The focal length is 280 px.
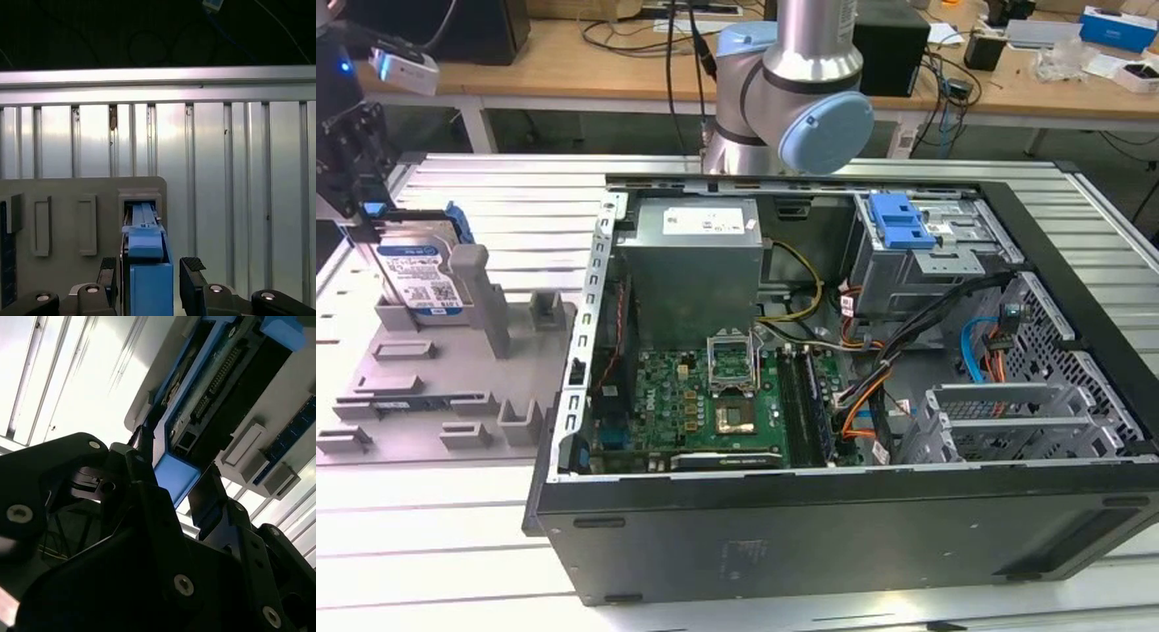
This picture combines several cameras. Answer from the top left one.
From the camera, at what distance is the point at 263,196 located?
0.308 m

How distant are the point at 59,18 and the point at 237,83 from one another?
1035mm

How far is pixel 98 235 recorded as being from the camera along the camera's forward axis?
0.280 meters

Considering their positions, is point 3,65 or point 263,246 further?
point 3,65

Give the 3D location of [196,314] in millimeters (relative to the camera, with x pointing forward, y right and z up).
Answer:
(117, 16, -65)

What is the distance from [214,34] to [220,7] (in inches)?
4.38

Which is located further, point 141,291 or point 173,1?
point 173,1

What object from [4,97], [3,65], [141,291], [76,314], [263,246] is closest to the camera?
[76,314]

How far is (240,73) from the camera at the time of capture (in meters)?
0.304

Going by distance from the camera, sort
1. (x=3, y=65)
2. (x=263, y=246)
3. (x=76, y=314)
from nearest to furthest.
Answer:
(x=76, y=314) < (x=263, y=246) < (x=3, y=65)

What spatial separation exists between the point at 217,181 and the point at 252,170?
0.040m

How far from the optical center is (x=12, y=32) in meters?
1.075

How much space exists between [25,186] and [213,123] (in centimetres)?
20.6

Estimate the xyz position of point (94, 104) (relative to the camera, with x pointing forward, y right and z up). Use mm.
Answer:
(293, -67, 56)

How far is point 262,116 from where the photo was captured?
310 mm

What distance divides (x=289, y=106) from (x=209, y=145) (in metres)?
0.095

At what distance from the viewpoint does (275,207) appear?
12.13 inches

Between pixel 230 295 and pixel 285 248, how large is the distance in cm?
22.8

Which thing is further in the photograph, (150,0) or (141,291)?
(150,0)

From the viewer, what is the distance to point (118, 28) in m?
1.105

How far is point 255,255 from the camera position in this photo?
306mm

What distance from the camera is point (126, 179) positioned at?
0.940ft

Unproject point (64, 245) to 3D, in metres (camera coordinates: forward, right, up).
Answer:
(0.278, -0.095, -0.089)
